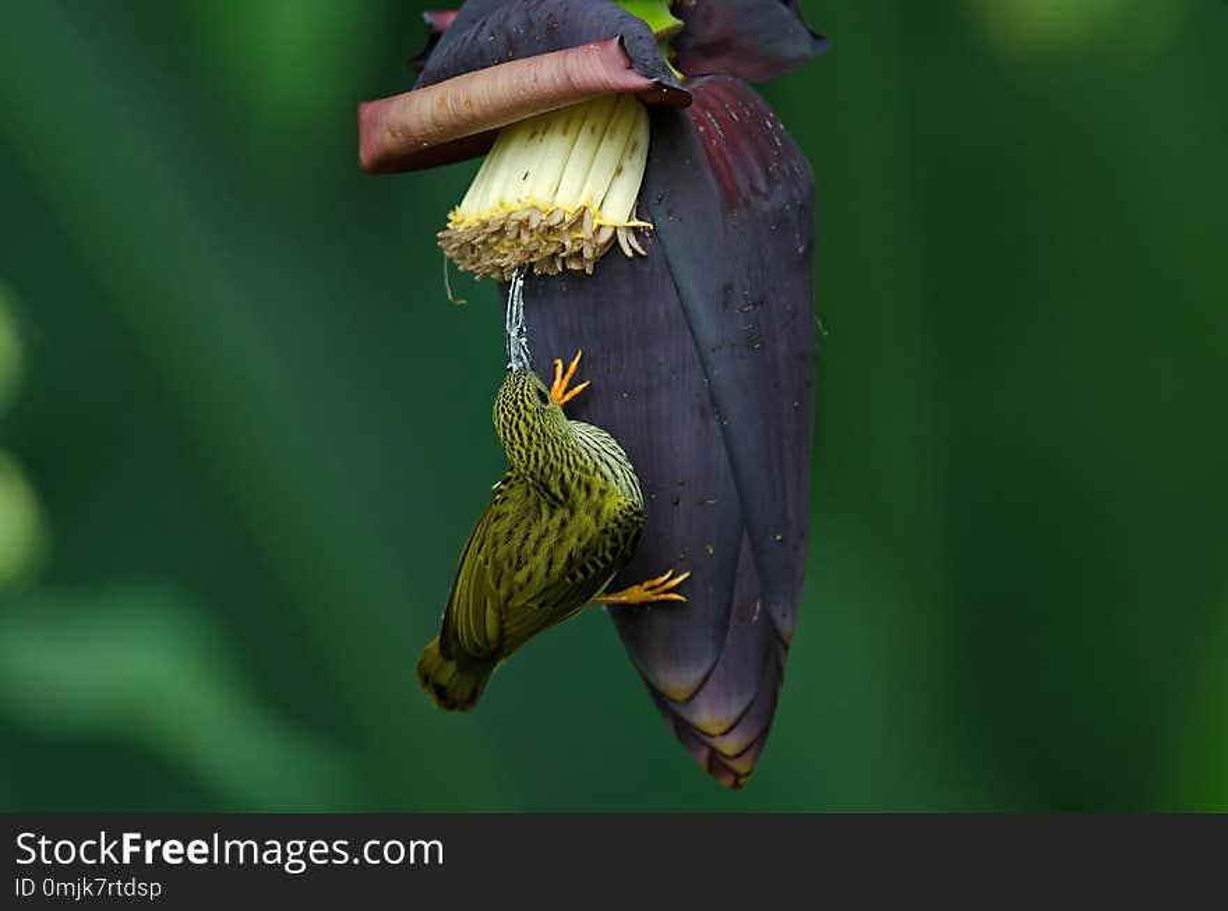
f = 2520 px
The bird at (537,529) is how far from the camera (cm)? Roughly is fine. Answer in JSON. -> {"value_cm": 99}
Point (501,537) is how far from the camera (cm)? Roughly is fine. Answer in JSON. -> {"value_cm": 99}
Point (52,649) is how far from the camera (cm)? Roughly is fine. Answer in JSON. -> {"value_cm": 133}
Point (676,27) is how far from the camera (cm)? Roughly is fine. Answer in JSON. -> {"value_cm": 99}
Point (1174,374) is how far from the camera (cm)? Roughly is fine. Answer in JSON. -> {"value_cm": 123}
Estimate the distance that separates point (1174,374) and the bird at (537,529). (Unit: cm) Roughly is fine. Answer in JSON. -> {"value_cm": 39}
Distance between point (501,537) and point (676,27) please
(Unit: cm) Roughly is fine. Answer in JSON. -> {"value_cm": 21}
